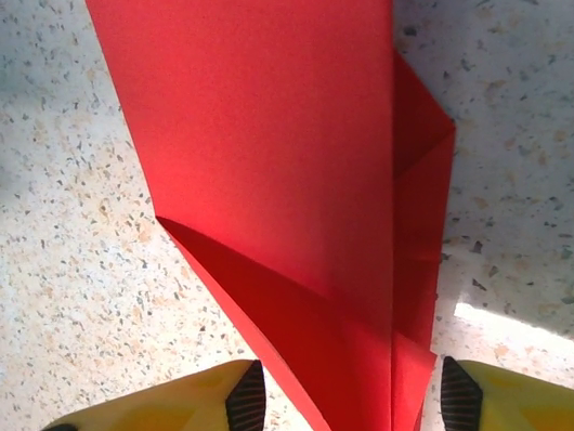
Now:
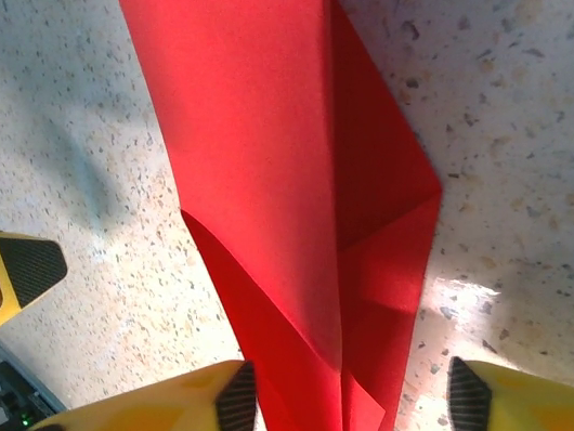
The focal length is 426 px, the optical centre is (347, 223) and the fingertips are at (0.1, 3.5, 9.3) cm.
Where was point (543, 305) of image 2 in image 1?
[531, 238]
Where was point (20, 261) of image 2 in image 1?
out of view
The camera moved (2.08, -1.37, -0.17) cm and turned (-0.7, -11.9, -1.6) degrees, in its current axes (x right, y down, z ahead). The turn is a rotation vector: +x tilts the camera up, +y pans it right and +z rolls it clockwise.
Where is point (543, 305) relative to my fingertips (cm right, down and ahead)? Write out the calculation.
Match in image 1: (531, 238)
Lens distortion: small
Without the rotation = (531, 238) rotated by (0.7, 11.9, 1.6) degrees = (648, 241)
Shift in x = 648 - 543 = 105 px
Pixels from centre = 648 - 347 = 301 px
Depth = (focal length · move right - pixels from centre · move ahead) / shift = (426 · 2.08 - 301 · (-0.17)) / 105 = (886.08 - (-51.17)) / 105 = 937.25 / 105 = 8.9 cm
Right of the camera = (x - centre x) · depth / focal length = (543 - 347) · 8.9 / 426 = 4.1 cm
Down from the camera = (y - centre y) · depth / focal length = (305 - 223) · 8.9 / 426 = 1.7 cm
Offset = (right, down, depth) - fingertips = (4.1, 1.7, 8.9) - (0.1, 3.5, 9.3) = (4.0, -1.8, -0.4) cm
Between the fingers? maybe
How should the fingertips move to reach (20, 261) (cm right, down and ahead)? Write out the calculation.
Match in image 1: out of view, so can't triangulate
Depth ≈ 16.1 cm
Right of the camera ≈ -12.6 cm
Down from the camera ≈ 1.5 cm
Offset = (right, down, depth) - fingertips = (-12.6, 1.5, 16.1) - (0.1, 3.5, 9.3) = (-12.7, -2.0, 6.8) cm
Between the fingers? no
